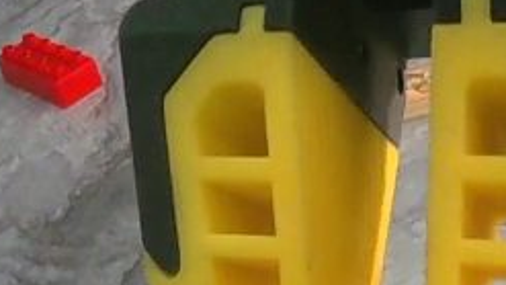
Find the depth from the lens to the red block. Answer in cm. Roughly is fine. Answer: 49 cm
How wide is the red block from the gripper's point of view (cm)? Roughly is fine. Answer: 3 cm
